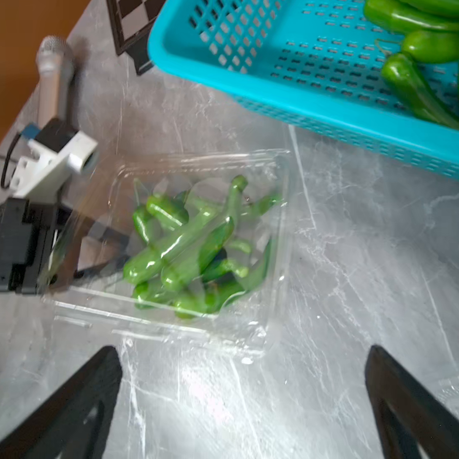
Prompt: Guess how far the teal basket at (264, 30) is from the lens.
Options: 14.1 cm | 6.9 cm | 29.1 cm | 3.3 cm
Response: 29.1 cm

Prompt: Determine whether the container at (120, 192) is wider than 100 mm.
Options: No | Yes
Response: Yes

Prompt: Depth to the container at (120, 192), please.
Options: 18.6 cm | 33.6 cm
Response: 33.6 cm

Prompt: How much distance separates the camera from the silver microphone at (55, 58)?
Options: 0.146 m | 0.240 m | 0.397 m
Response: 0.397 m

